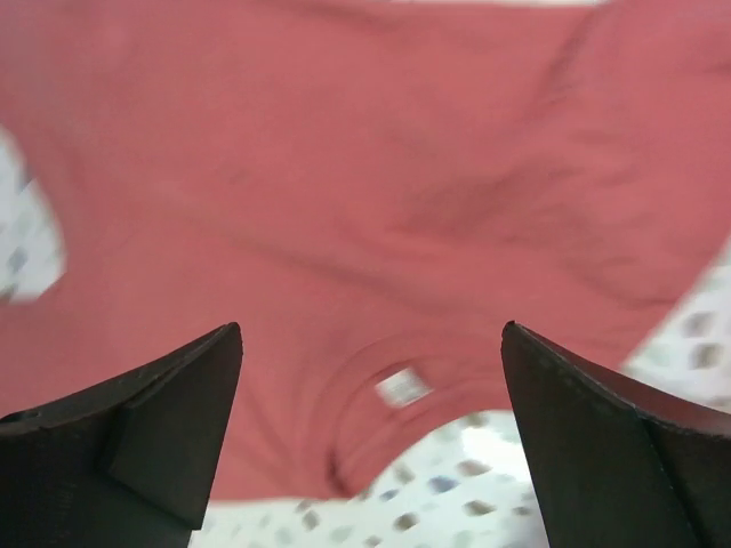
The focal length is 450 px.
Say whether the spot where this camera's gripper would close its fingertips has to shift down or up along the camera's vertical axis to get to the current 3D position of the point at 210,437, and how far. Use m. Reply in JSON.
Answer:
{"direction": "down", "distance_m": 0.025}

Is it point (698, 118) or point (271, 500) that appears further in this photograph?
point (271, 500)

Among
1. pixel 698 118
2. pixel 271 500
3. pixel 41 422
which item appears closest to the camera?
pixel 41 422

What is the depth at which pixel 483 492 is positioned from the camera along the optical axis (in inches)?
13.20

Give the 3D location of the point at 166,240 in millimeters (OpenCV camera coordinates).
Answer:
(-170, -33, 365)

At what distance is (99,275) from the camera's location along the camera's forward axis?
1.226ft

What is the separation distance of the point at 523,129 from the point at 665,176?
0.104 metres

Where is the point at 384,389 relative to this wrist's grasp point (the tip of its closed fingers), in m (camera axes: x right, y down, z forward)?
(0.009, 0.065, 0.194)

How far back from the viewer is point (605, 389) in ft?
0.294

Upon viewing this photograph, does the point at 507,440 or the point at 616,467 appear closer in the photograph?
the point at 616,467

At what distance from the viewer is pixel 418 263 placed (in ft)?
1.109

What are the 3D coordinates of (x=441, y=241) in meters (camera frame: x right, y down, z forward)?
(0.050, -0.030, 0.335)

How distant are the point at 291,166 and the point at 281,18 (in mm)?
116

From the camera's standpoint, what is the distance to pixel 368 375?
1.132 feet

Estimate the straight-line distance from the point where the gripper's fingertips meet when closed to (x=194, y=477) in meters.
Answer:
0.066

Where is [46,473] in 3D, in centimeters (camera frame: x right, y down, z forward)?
(-4.5, 2.6, 6.1)

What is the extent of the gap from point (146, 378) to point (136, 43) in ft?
1.230

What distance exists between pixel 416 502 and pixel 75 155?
397 millimetres

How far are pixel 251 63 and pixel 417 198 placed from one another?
17.0 centimetres

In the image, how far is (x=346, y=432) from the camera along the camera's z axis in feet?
1.142

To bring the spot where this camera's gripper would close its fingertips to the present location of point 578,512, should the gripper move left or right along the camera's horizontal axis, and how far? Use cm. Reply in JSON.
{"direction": "right", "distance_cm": 4.5}

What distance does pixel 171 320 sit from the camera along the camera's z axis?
0.366 meters

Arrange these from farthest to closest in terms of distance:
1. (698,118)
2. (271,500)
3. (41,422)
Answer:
1. (271,500)
2. (698,118)
3. (41,422)

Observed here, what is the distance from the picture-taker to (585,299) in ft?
1.058

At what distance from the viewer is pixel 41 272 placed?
0.381 metres

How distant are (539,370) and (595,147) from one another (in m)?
0.262

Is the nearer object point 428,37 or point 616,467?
point 616,467
